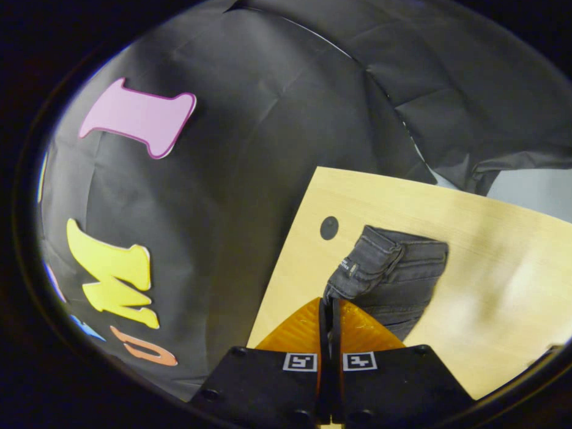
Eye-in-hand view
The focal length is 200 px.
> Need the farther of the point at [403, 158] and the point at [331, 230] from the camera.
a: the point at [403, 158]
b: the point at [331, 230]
a: the point at [403, 158]
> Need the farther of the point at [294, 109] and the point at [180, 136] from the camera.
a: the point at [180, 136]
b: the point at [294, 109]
b: the point at [294, 109]
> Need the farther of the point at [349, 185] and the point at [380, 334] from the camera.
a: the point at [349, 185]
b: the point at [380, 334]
a: the point at [349, 185]
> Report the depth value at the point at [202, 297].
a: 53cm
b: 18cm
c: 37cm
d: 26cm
a: 53cm
